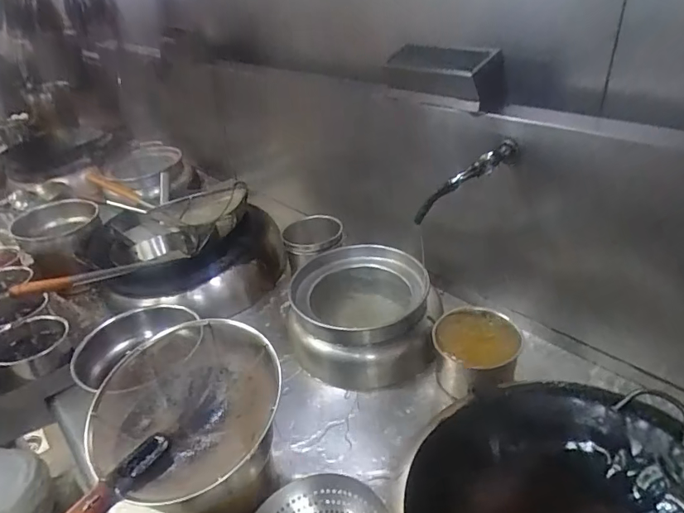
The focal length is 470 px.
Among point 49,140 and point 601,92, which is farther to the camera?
point 49,140

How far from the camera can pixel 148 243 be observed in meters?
1.232

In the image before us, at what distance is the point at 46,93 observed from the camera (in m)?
2.033

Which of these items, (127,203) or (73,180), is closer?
(127,203)

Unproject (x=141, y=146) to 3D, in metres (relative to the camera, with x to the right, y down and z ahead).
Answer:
(-0.918, -0.505, 2.142)

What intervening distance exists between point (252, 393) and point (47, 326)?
57.7 centimetres

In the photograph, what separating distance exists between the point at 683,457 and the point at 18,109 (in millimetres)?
2671

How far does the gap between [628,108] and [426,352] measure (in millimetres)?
710

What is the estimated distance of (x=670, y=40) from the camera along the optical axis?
0.953 metres

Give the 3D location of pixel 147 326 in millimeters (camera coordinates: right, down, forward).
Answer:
(-385, 139, 930)

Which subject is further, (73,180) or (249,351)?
(73,180)

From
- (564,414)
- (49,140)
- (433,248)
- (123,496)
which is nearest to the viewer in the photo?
(123,496)

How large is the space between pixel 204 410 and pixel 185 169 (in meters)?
1.392

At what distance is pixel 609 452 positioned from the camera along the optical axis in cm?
71.4

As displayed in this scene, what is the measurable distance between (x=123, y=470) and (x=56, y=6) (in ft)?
6.884

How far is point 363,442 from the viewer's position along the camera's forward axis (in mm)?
903

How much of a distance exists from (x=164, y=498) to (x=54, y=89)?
210.4 centimetres

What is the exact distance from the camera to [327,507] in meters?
0.754

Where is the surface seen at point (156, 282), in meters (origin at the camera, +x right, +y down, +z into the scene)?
(-0.507, 0.071, 1.277)

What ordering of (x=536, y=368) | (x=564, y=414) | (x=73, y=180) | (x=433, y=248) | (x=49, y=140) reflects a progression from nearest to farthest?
(x=564, y=414) < (x=536, y=368) < (x=433, y=248) < (x=73, y=180) < (x=49, y=140)

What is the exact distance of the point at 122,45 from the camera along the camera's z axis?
80.41 inches

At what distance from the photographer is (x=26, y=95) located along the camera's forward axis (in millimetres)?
2142

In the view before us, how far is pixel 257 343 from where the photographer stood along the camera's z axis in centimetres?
76.7
